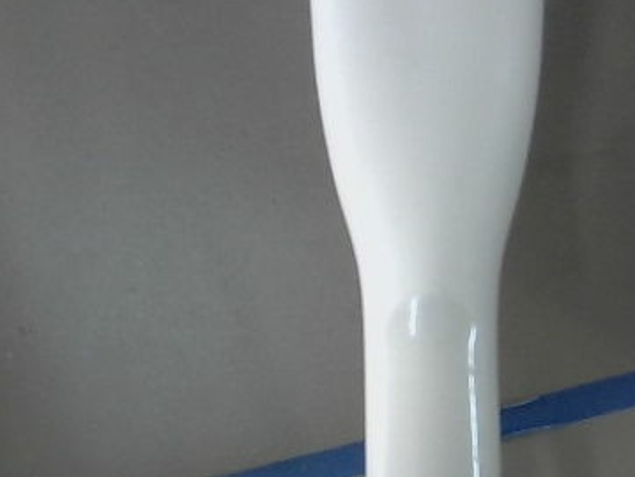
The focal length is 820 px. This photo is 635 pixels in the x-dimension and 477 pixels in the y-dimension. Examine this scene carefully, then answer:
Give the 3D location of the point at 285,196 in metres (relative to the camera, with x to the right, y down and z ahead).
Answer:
(-0.008, -0.010, 0.208)

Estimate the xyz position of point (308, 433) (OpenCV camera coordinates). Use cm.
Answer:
(-0.2, 5.3, 21.9)

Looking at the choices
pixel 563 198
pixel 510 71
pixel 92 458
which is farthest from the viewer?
pixel 92 458

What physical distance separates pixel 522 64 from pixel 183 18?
95 millimetres

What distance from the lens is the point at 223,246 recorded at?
21.2 centimetres

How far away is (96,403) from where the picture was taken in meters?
0.224

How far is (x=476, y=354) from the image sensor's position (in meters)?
0.137

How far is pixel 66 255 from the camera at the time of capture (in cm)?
21.7

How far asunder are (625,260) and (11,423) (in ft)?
0.558

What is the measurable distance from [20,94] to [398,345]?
0.126 m

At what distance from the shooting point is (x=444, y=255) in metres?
0.137

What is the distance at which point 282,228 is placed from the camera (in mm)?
210

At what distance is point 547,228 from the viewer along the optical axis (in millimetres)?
205

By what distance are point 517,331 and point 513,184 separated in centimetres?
7.6

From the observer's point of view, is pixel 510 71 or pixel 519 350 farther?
pixel 519 350

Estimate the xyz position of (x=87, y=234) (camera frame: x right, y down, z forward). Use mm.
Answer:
(-59, -1, 216)

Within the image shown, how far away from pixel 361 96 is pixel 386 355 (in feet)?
0.147

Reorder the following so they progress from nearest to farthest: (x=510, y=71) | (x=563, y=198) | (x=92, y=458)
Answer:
1. (x=510, y=71)
2. (x=563, y=198)
3. (x=92, y=458)

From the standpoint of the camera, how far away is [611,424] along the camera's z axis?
212 mm

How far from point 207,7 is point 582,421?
14.3cm

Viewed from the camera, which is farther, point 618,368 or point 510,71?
point 618,368

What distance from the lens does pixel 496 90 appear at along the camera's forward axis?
0.138 meters
